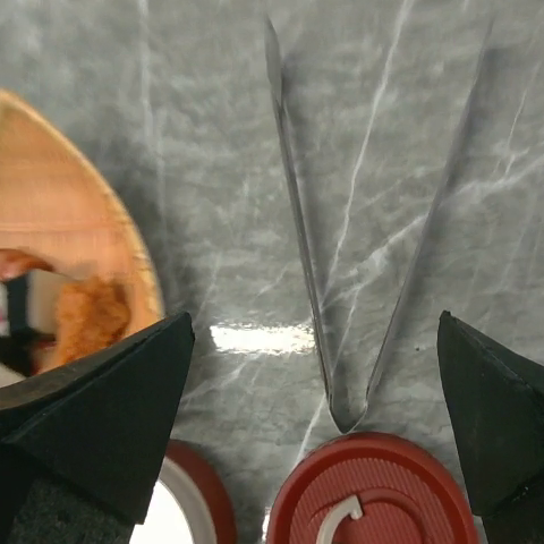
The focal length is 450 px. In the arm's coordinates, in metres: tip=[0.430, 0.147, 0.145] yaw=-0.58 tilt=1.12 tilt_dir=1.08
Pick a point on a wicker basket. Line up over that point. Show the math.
Wicker basket: pixel (31, 193)
Spot straight below the gripper: (359, 348)
Offset right in the picture ≈ -0.222 m
Offset up in the picture ≈ 0.105 m
Picture right, in the arm's axes = (cos(yaw), sin(yaw)) = (cos(-0.58), sin(-0.58)) = (0.836, -0.548)
Picture up, in the arm's axes = (-sin(yaw), cos(yaw)) = (0.548, 0.836)
Move = offset right × picture right + offset up × picture up = -0.222 × (0.836, -0.548) + 0.105 × (0.548, 0.836) = (-0.128, 0.209) m
Target = tip + move = (0.430, 0.147) + (-0.128, 0.209) = (0.302, 0.356) m
Length of the move = √((-0.128)² + 0.209²) = 0.245 m
Lined up before the move (within 0.02 m)? 0.245 ≥ 0.02, so no
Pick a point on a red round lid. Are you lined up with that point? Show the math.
Red round lid: pixel (371, 487)
Spot straight below the gripper: (359, 348)
Offset right in the picture ≈ 0.008 m
Offset up in the picture ≈ -0.077 m
Picture right, in the arm's axes = (cos(yaw), sin(yaw)) = (cos(-0.58), sin(-0.58)) = (0.836, -0.548)
Picture up, in the arm's axes = (-sin(yaw), cos(yaw)) = (0.548, 0.836)
Move = offset right × picture right + offset up × picture up = 0.008 × (0.836, -0.548) + (-0.077) × (0.548, 0.836) = (-0.036, -0.069) m
Target = tip + move = (0.430, 0.147) + (-0.036, -0.069) = (0.394, 0.078) m
Length of the move = √((-0.036)² + (-0.069)²) = 0.078 m
Lined up (within 0.02 m)? 0.078 ≥ 0.02, so no
